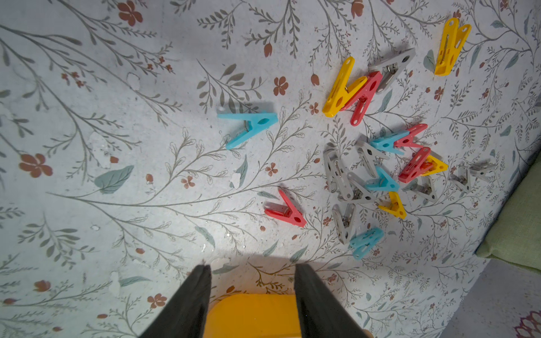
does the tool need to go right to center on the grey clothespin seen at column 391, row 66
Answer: Yep
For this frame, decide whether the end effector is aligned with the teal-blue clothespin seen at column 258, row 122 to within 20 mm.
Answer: Nope
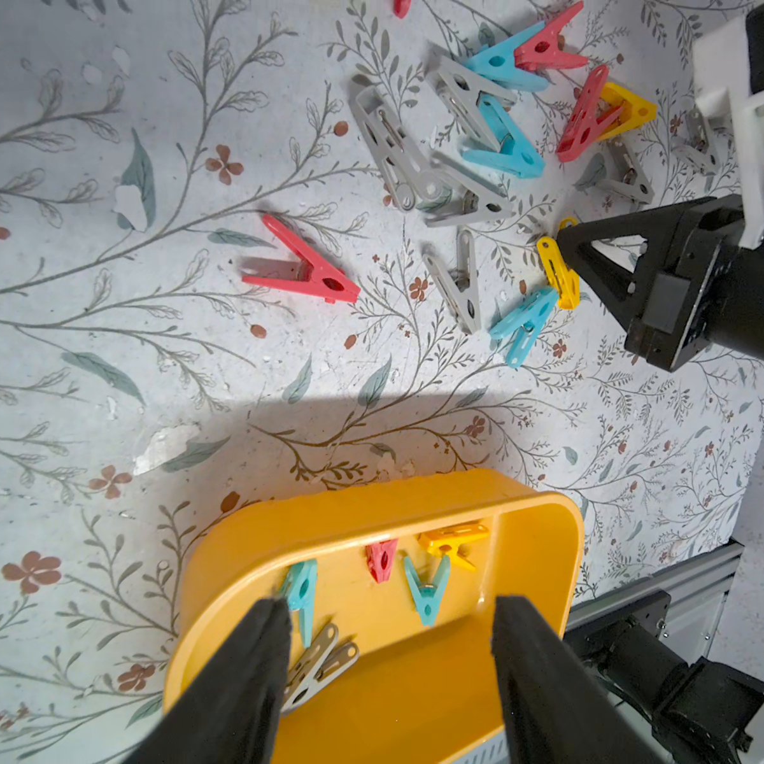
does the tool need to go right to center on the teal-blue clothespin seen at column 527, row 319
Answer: Yep
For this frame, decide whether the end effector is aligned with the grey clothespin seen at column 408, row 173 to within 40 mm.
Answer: Nope
